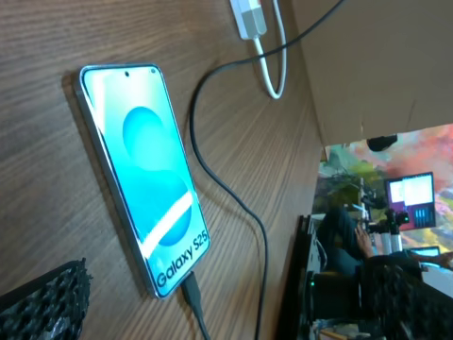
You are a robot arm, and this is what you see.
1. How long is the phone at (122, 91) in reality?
My estimate is 143 mm.
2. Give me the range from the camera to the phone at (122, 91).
Around 181 mm.
